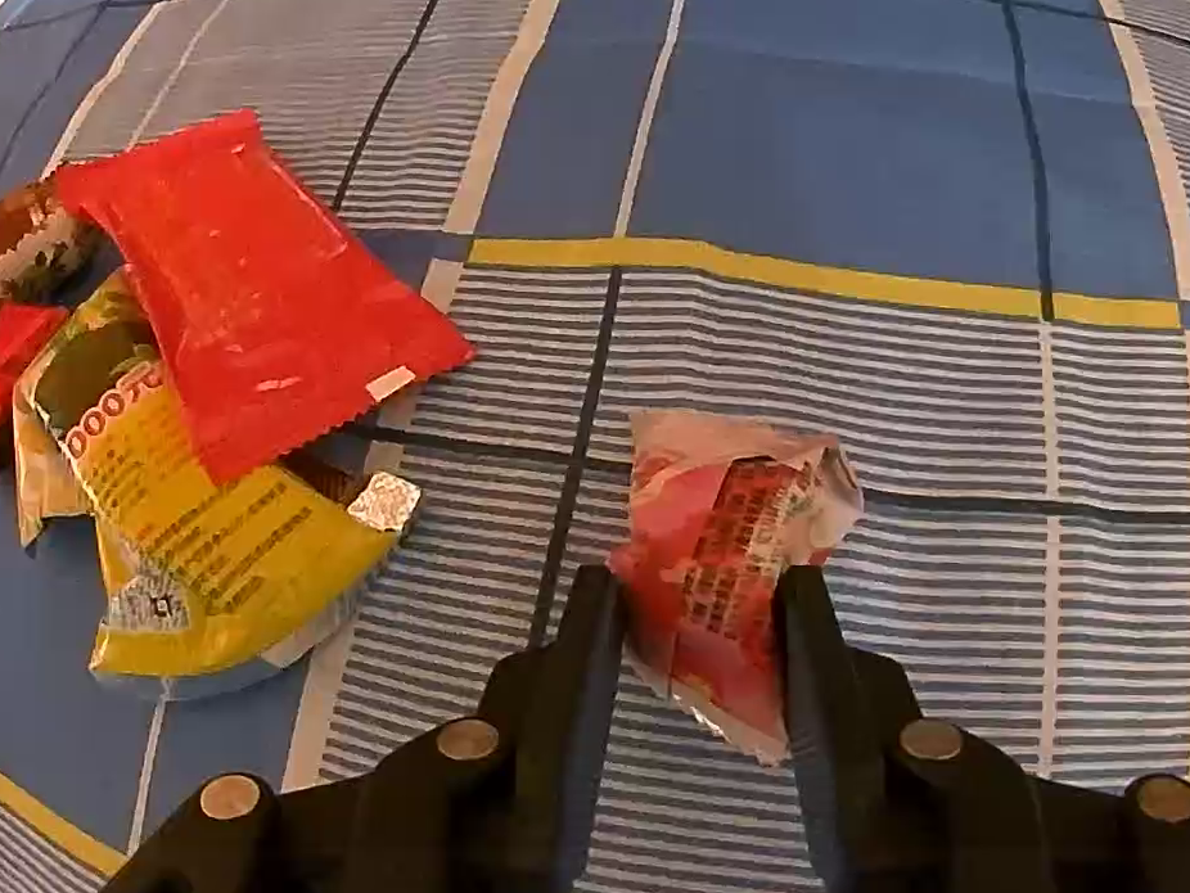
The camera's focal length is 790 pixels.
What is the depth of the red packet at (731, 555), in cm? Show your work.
Actual size ≈ 4.6 cm
Edges: (705, 721), (753, 422)
Size in the image = sqrt((753 - 705)^2 + (721 - 422)^2) = 303 px
Distance = focal length * actual size / size in the image = 790 * 4.6 / 303 = 12.0 cm
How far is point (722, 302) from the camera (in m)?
0.162
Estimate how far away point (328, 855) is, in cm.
6.4
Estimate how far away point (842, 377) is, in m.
0.153
